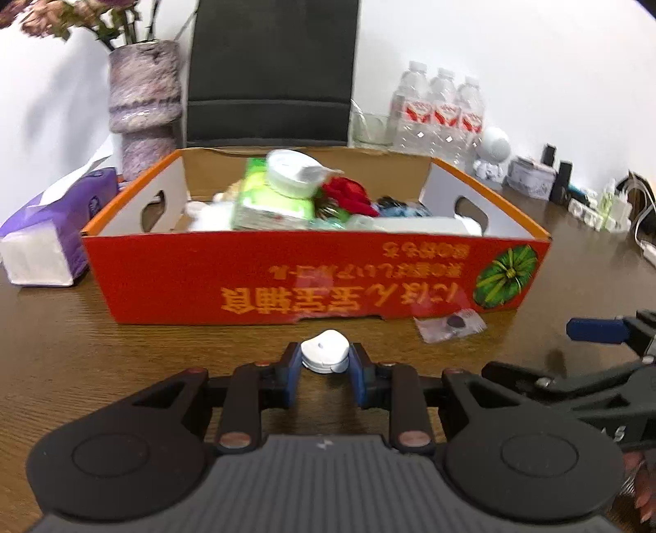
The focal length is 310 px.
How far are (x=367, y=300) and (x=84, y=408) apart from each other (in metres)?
0.19

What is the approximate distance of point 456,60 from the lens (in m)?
0.48

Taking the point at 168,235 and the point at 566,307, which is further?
the point at 566,307

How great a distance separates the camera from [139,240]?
14.3 cm

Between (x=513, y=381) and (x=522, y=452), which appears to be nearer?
(x=522, y=452)

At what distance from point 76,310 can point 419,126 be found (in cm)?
58.5

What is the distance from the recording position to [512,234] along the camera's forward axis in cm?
23.6

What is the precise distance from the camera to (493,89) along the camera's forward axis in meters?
0.52

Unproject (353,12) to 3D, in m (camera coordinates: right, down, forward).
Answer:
(0.038, -0.391, 0.329)

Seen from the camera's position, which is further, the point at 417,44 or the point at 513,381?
the point at 417,44

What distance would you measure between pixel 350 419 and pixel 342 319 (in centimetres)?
7.7

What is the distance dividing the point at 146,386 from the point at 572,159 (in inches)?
40.77

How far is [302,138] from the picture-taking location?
0.44 m

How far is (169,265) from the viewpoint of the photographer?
0.512 ft

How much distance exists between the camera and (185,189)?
1.122 feet

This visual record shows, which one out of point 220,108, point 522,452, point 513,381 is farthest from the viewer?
point 220,108

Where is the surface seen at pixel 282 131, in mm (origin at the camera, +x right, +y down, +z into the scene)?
(-69, -221, 431)

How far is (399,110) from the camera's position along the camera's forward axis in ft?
1.64

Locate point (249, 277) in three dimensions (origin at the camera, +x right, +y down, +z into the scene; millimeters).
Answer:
(-44, 1, 170)

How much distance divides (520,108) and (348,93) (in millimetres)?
470

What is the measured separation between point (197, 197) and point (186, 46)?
1.081 feet

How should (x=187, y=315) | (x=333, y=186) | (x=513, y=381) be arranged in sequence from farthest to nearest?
1. (x=333, y=186)
2. (x=187, y=315)
3. (x=513, y=381)

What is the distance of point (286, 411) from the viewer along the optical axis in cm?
14.8
